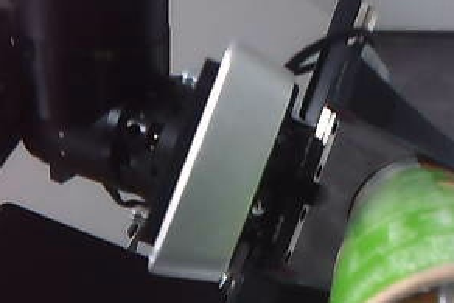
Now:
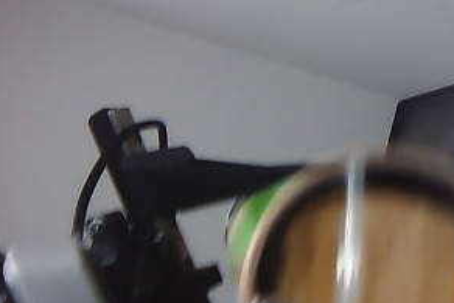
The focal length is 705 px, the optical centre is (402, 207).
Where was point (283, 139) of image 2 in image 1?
[223, 30]
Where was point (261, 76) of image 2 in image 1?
out of view
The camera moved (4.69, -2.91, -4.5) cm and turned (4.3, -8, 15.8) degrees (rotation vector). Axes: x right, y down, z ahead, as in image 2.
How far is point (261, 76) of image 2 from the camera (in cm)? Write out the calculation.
Same point in image 1: out of view, so can't triangulate
Depth ~ 262.8 cm
